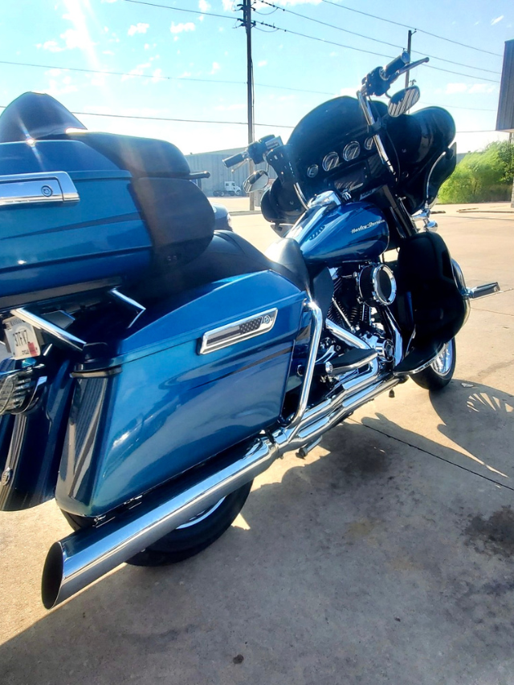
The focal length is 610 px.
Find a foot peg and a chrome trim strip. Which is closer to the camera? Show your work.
Foot peg: pixel (349, 361), depth ~ 183.4 cm
Chrome trim strip: pixel (308, 364), depth ~ 162.1 cm
Compare the depths: 162.1 < 183.4
Answer: chrome trim strip
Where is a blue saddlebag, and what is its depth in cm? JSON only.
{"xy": [179, 389], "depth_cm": 129.3}
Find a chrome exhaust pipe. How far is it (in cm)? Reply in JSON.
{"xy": [193, 492], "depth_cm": 135.9}
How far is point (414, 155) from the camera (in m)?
2.118
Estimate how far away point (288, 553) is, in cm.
170.2
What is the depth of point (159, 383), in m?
1.260
